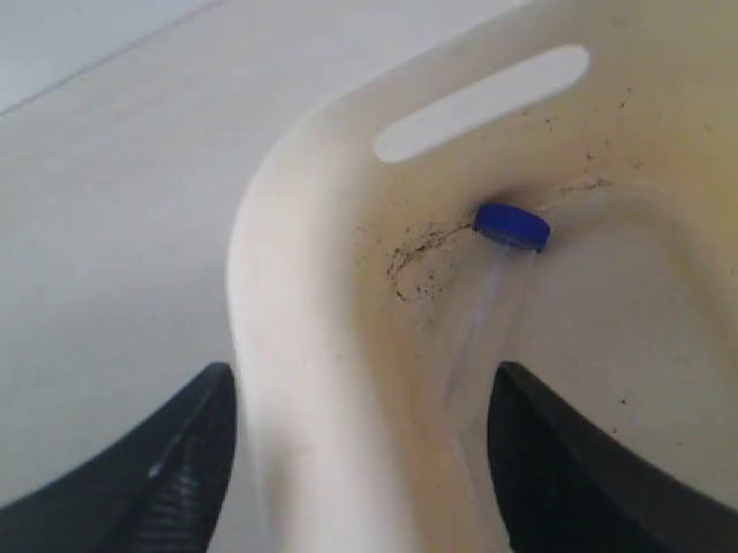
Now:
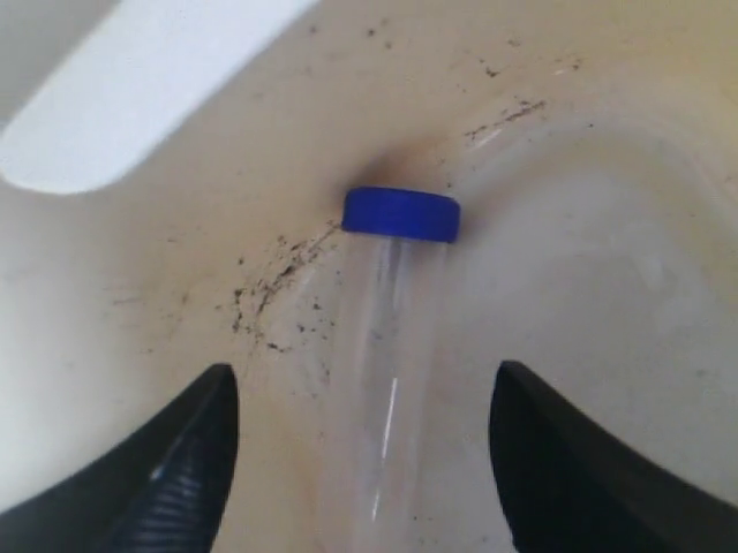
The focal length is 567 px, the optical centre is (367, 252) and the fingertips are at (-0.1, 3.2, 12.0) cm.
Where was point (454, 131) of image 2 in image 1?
[554, 186]
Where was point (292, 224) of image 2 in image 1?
[440, 217]
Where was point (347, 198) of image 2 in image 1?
[481, 208]
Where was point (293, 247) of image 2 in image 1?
[431, 233]
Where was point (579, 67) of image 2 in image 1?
[638, 168]
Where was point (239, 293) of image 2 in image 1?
[397, 250]
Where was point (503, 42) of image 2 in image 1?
[603, 141]
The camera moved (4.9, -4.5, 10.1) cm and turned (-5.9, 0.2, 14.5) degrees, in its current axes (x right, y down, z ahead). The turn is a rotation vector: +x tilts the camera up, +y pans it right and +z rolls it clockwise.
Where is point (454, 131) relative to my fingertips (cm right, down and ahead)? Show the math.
Same point in image 1: (554, 186)
Lens distortion: small
With the camera's turn undone = (554, 186) rotated by (5.9, -0.2, -14.5) degrees = (525, 81)
Shift in x = 525 − 454 = 71 px
Pixels from centre = 525 − 367 = 158 px
Depth = (focal length × move right − pixels from centre × move ahead) ÷ shift = (567 × 4.9 − 158 × 10.1) ÷ 71 = (2778.3 − 1595.8) ÷ 71 = 1182.5 ÷ 71 = 16.7 cm
Right of the camera = (x − centre x) × depth ÷ focal length = (454 − 367) × 16.7 ÷ 567 = 2.6 cm
Down from the camera = (y − centre y) × depth ÷ focal length = (131 − 252) × 16.7 ÷ 567 = -3.6 cm
Offset = (right, down, depth) − fingertips = (2.6, -3.6, 16.7) − (-0.1, 3.2, 12.0) = (2.7, -6.8, 4.7) cm
Between the fingers? no
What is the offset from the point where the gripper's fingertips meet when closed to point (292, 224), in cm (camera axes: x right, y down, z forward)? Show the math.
Same point in image 1: (440, 217)
Lens distortion: small
With the camera's turn undone = (440, 217) rotated by (5.9, -0.2, -14.5) degrees = (420, 141)
Shift in x = 420 − 292 = 128 px
Pixels from centre = 420 − 367 = 53 px
Depth = (focal length × move right − pixels from centre × move ahead) ÷ shift = (567 × 4.9 − 53 × 10.1) ÷ 128 = (2778.3 − 535.3) ÷ 128 = 2243 ÷ 128 = 17.5 cm
Right of the camera = (x − centre x) × depth ÷ focal length = (292 − 367) × 17.5 ÷ 567 = -2.3 cm
Down from the camera = (y − centre y) × depth ÷ focal length = (224 − 252) × 17.5 ÷ 567 = -0.9 cm
Offset = (right, down, depth) − fingertips = (-2.3, -0.9, 17.5) − (-0.1, 3.2, 12.0) = (-2.2, -4.1, 5.5) cm
Between the fingers? no
